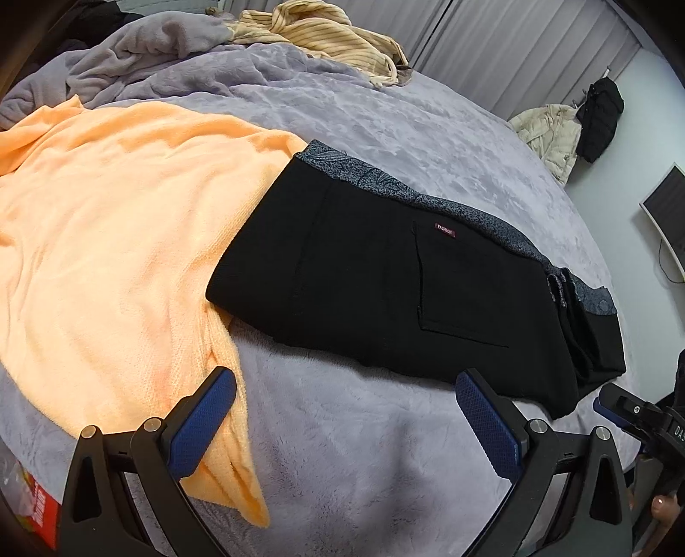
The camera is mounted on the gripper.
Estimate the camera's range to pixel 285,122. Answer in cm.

Its depth is about 28.5cm.

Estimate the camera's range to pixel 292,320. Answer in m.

About 0.134m.

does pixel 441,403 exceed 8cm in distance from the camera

Yes.

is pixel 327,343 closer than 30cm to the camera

Yes.

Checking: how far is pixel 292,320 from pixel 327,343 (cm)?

About 2.3cm.

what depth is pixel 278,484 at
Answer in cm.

Roughly 10.2cm.

